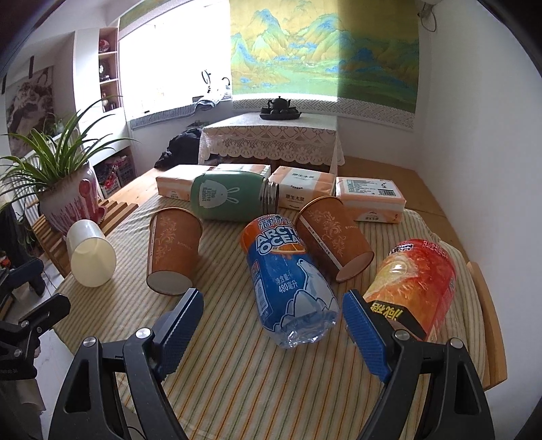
Prompt: Interpolating halfway from the blue bottle at (288, 284) toward the orange cup, is the new point to the right or left of where you started?
Response: Left

Prompt: Turn the photo upside down with a half-turn. Is the orange cup then to the right or left of the blue bottle at (288, 284)?
Response: Right

